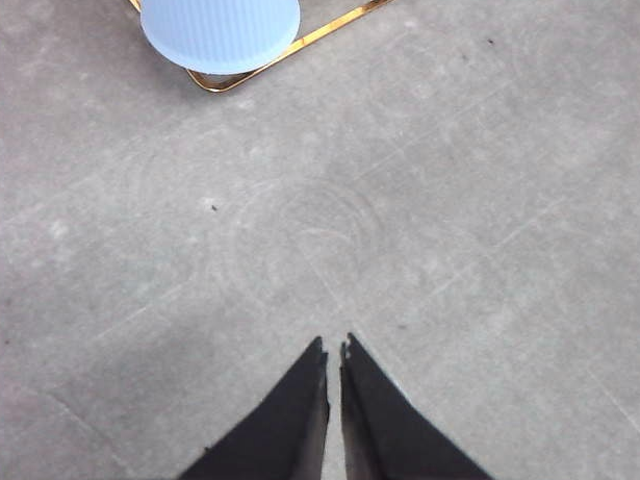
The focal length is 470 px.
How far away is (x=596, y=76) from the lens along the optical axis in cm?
31.7

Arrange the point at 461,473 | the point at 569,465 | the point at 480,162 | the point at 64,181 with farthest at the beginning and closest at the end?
the point at 480,162
the point at 64,181
the point at 569,465
the point at 461,473

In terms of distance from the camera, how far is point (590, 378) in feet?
0.814

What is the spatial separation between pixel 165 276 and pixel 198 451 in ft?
0.288

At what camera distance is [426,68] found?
0.310 metres

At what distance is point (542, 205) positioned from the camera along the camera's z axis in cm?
28.2

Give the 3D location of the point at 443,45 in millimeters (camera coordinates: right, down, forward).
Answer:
(83, -131, 317)

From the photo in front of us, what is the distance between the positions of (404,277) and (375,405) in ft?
0.576

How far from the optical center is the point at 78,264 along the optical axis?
0.825 ft

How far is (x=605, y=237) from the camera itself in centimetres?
27.7

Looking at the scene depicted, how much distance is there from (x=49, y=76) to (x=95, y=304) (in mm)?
145

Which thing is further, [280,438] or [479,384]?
[479,384]

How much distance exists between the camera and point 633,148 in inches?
11.80

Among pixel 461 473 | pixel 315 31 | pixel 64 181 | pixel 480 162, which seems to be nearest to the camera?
pixel 461 473

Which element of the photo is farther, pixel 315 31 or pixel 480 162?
pixel 315 31

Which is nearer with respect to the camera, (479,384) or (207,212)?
(479,384)

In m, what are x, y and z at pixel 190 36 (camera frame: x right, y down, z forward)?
(-0.063, -0.099, 0.232)

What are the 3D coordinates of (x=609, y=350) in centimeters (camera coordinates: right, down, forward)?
(15.7, 6.0, 25.4)

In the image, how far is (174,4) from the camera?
220 millimetres

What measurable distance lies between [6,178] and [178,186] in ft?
0.300

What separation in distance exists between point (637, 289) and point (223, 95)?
0.269 meters

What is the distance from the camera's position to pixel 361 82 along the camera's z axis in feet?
0.994

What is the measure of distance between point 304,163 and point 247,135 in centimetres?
3.9
